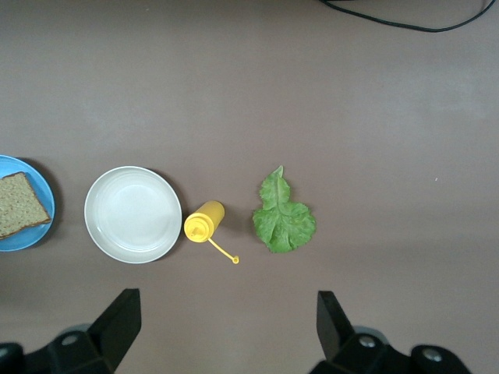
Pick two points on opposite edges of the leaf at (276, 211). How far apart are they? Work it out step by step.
Actual size: about 13.7 cm
Opposite edges: (261, 187), (298, 246)
Size in the image = sqrt((298 - 261)^2 + (246 - 187)^2) = 70 px
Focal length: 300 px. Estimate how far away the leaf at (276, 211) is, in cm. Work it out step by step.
Depth = focal length * actual size / size in the image = 300 * 13.7 / 70 = 58.7 cm
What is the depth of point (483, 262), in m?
0.599
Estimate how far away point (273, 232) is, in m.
0.594
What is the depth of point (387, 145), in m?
0.580
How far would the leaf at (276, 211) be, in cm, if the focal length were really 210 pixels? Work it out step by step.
Depth = focal length * actual size / size in the image = 210 * 13.7 / 70 = 41.1 cm
